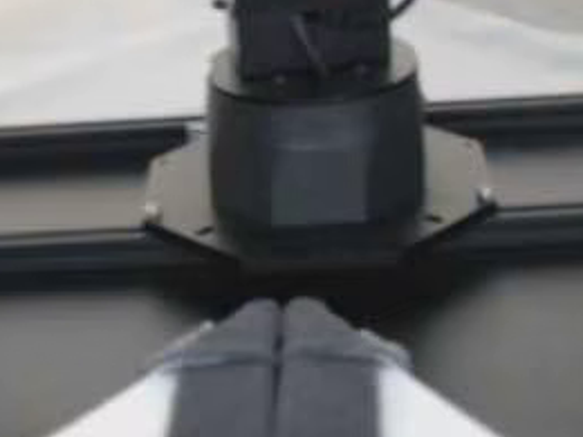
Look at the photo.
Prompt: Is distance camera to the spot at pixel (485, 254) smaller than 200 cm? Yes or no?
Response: yes

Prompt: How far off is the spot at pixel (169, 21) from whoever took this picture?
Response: 114.1 cm

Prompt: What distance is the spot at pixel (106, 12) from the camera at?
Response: 112.0 cm

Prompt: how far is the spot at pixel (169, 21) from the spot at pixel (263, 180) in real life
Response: 37.9 cm

